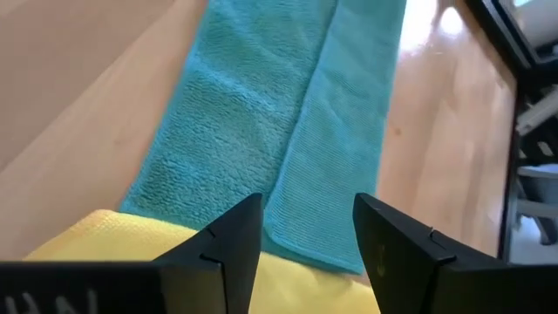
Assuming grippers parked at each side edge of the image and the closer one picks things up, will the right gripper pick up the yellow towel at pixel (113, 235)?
No
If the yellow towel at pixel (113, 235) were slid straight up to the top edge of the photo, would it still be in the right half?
No
